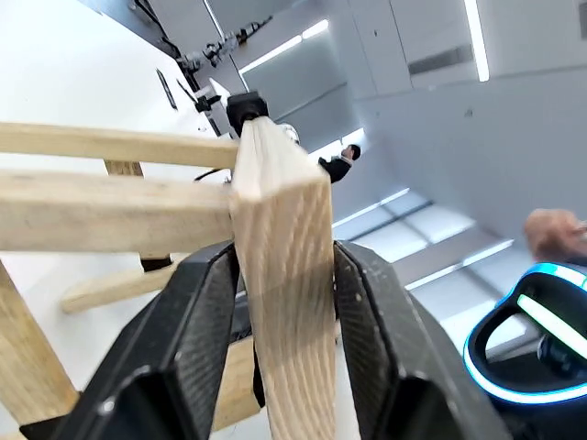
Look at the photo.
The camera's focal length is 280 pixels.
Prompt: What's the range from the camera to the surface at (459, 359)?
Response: 6.0 centimeters

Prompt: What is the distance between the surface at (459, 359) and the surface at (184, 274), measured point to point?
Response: 6.8 centimeters

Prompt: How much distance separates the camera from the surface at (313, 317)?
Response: 10.0 centimeters

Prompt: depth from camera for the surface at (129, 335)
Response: 6.2 centimeters

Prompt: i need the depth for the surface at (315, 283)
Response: 9.6 centimeters

